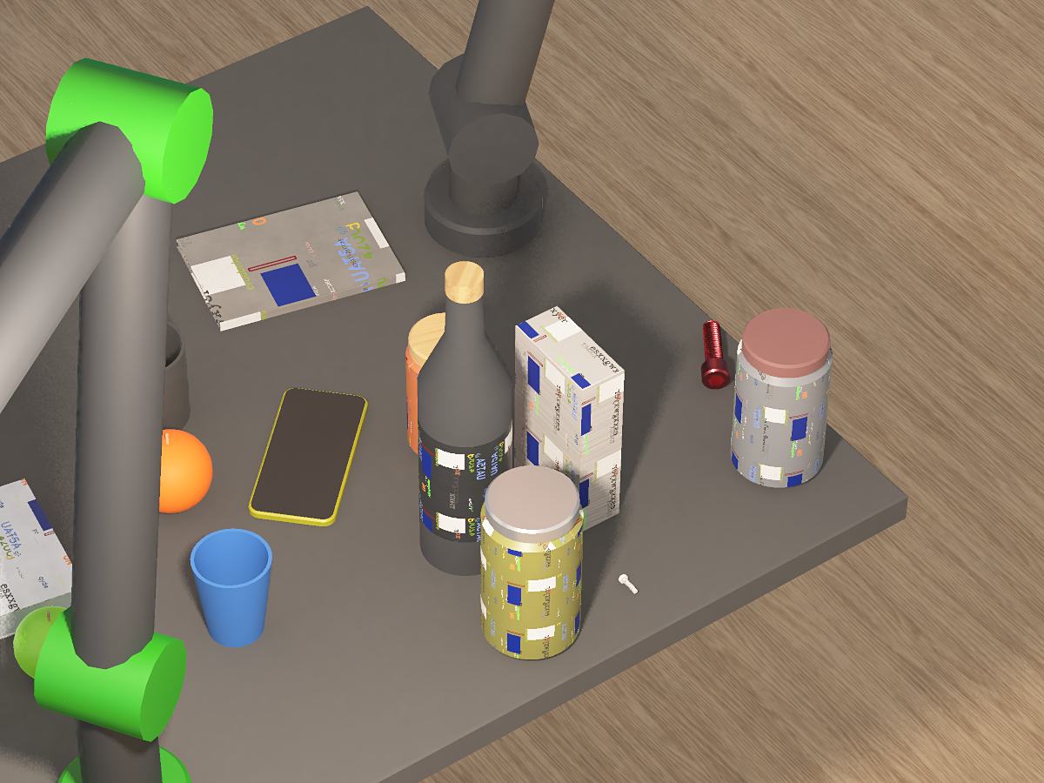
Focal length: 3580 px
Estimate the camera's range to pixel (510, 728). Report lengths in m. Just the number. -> 2.86
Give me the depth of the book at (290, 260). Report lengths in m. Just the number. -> 3.21
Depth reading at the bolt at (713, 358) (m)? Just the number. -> 3.11
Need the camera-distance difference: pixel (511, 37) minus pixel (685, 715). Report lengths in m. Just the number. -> -0.95
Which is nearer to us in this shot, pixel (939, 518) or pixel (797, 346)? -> pixel (797, 346)
